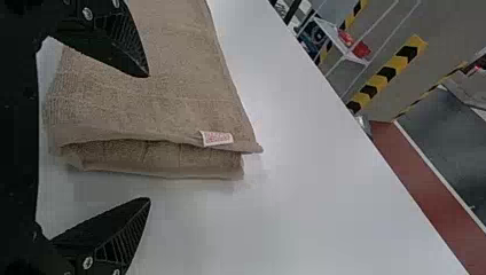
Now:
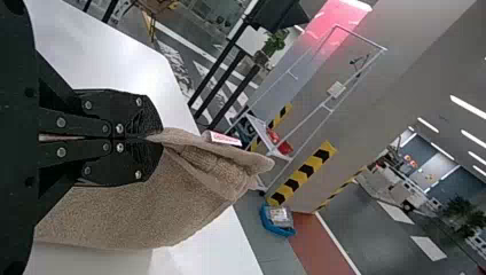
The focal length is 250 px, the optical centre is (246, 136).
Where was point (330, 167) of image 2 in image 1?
[417, 69]
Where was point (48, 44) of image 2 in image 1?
out of view
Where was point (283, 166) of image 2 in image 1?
[359, 71]
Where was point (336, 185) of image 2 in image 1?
[422, 88]
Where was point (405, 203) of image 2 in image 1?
out of view
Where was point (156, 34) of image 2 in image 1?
out of view
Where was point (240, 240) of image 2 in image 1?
[344, 110]
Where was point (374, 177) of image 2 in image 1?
[469, 80]
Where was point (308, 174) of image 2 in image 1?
[389, 78]
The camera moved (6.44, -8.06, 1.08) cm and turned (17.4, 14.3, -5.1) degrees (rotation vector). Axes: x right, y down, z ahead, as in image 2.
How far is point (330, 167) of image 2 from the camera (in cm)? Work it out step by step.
In image 1: (417, 69)
Lens distortion: small
Without the rotation = (417, 69) rotated by (-17.4, -14.3, 5.1) degrees = (336, 161)
Shift in x = 336 - 330 = 6 px, too small to triangulate
Estimated depth ~ 227.2 cm
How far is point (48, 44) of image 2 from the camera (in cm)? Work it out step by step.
In image 1: out of view, so can't triangulate
Estimated depth ~ 50.5 cm
